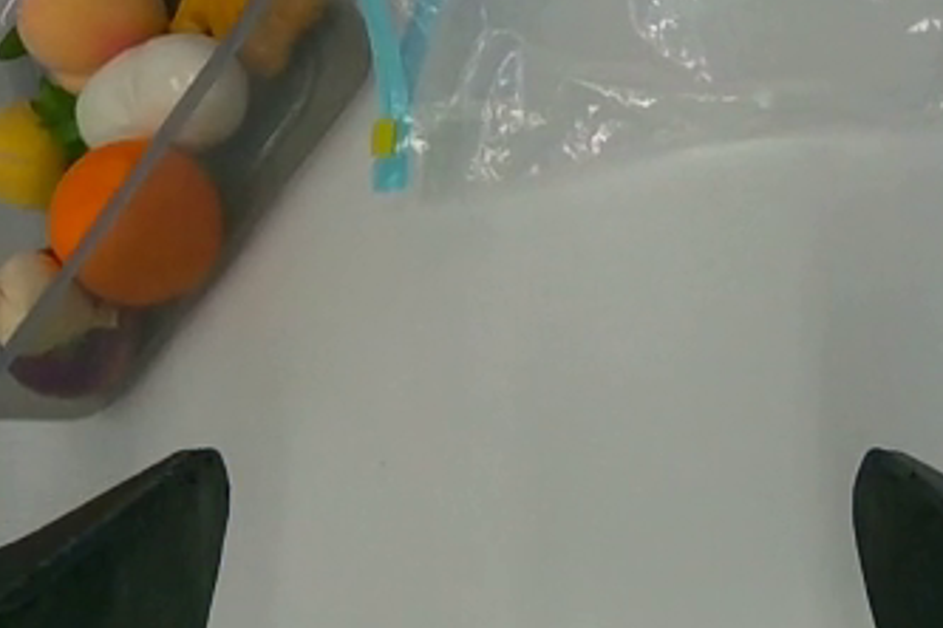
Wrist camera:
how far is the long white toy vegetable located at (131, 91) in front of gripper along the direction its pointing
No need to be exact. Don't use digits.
Thirty-four centimetres.

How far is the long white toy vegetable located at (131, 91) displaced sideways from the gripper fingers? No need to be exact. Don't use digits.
Left by nineteen centimetres.

